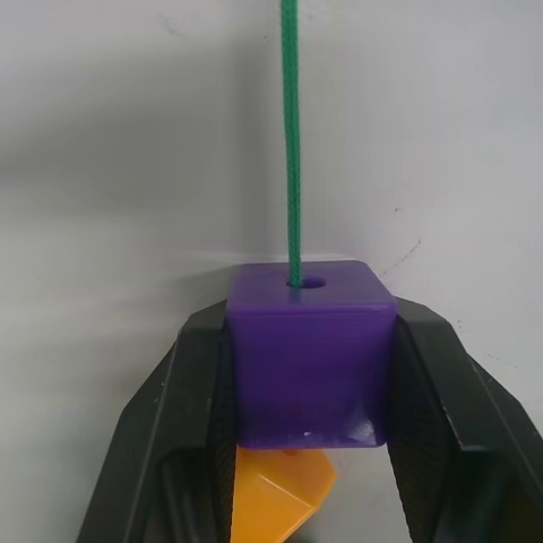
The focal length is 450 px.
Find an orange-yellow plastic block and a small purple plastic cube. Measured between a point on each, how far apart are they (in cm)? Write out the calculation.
Orange-yellow plastic block: at (282, 494), depth ≈ 9.5 cm
Small purple plastic cube: at (312, 353), depth ≈ 7.6 cm
Gap in the image plane ≈ 3.5 cm
Depth gap = 9.5 - 7.6 = 1.9 cm
Straight-line distance = √(gap in the image plane² + depth gap²) = √(3.5² + 1.9²) = 4.0 cm
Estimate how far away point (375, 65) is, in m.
0.081
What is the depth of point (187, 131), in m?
0.086
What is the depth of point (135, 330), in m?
0.102
